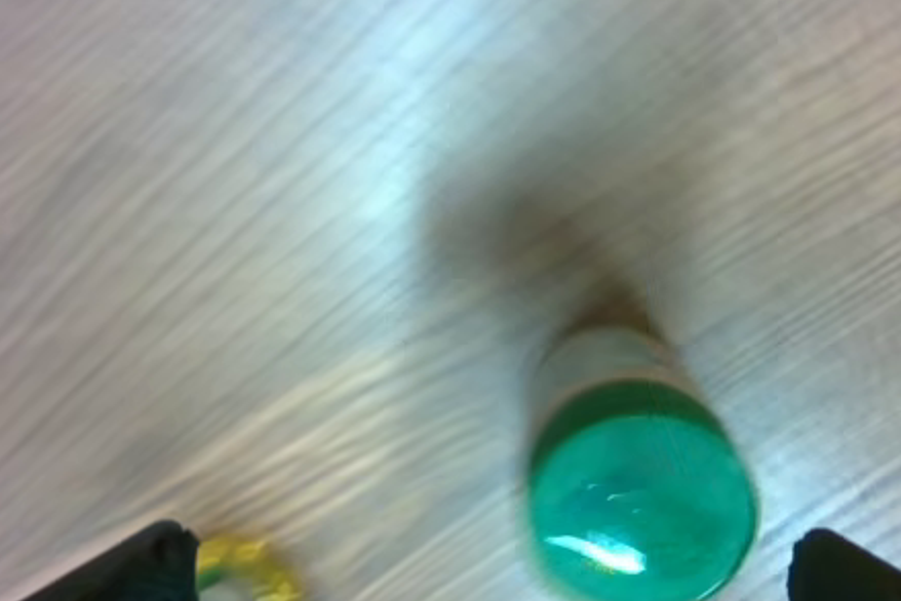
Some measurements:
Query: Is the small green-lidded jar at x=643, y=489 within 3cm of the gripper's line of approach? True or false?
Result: False
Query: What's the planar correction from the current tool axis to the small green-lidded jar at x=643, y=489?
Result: The gripper should go 0.04m to the right and 0.05m down.
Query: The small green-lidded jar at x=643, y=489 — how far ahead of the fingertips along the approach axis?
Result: 0.07m from the fingertips.
